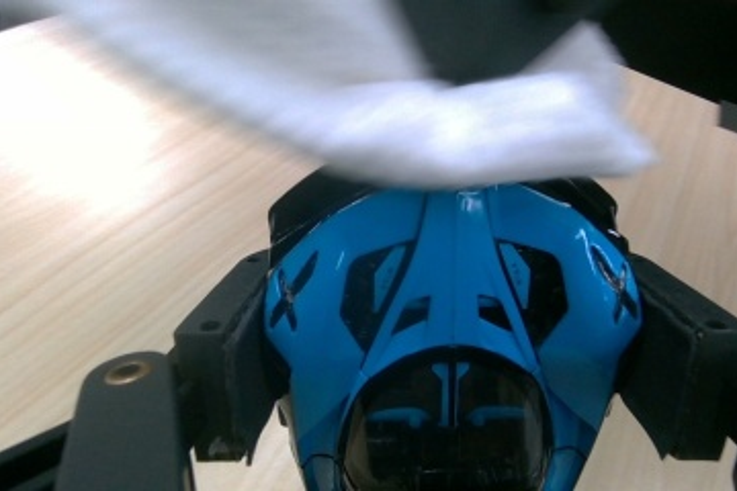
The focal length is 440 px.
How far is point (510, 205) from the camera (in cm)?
6.9
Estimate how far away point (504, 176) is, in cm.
6.5
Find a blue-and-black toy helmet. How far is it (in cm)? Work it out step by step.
Location: (453, 316)
Edges: (264, 329), (630, 340)
Apparent span = sqrt((630 - 264)^2 + (340 - 329)^2) = 366 px
Physical span: about 6.2 cm
Depth = focal length * physical span / apparent span = 440 * 6.2 / 366 = 7.5 cm
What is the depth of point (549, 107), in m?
0.069
